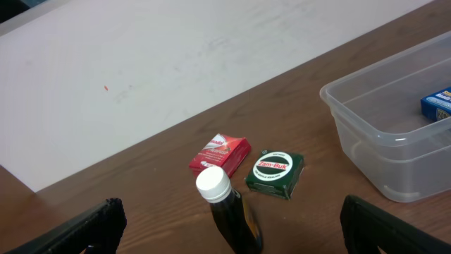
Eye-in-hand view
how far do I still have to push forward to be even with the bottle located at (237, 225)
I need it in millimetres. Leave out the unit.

88

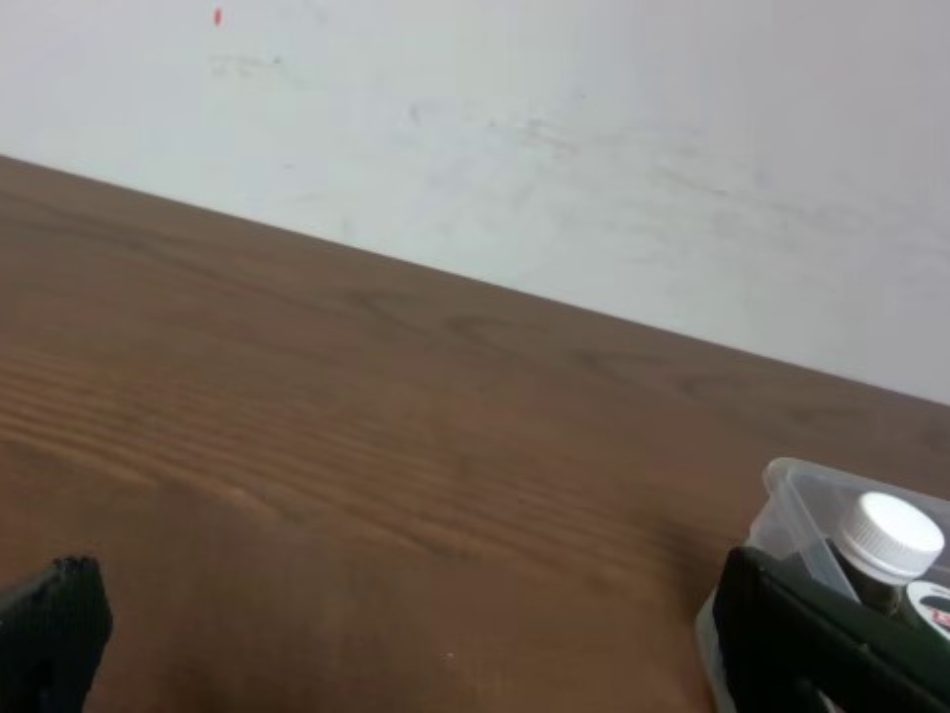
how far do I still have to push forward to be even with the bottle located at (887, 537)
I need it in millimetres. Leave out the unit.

115

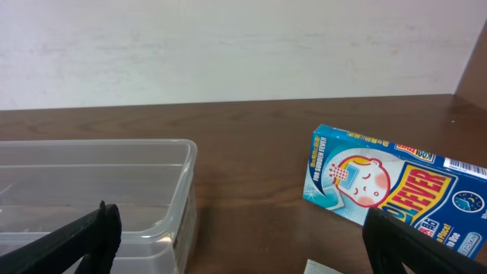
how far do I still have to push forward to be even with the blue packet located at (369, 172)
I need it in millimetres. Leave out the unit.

151

